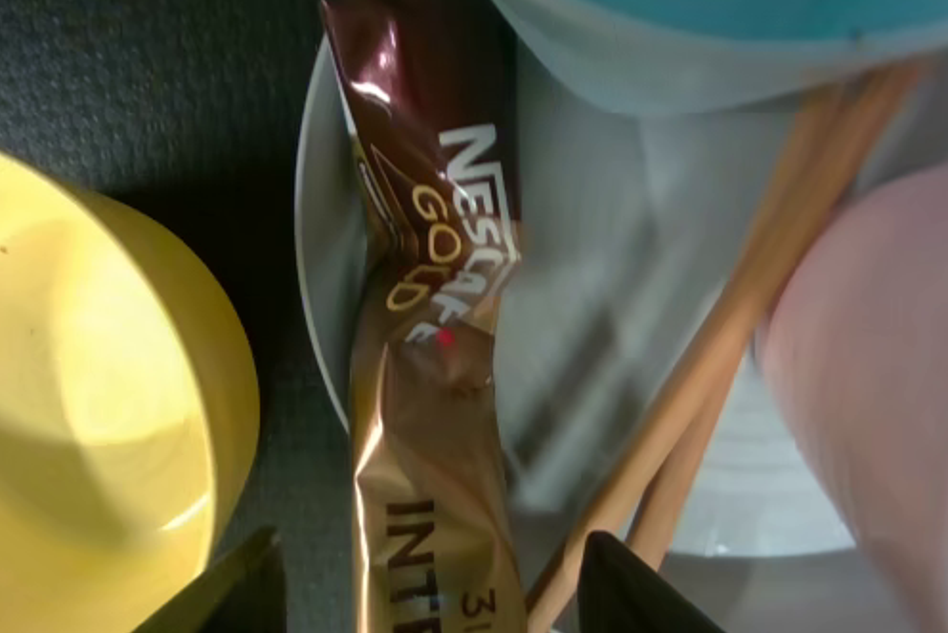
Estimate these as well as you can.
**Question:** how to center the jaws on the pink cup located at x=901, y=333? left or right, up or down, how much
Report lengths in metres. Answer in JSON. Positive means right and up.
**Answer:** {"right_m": 0.053, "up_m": 0.043}

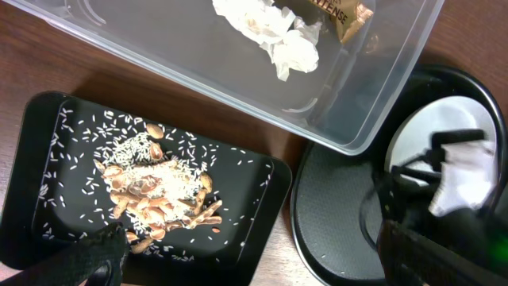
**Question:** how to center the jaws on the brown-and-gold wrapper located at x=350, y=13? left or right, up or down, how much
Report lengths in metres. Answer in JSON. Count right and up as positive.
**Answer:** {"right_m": 0.105, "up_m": 0.077}

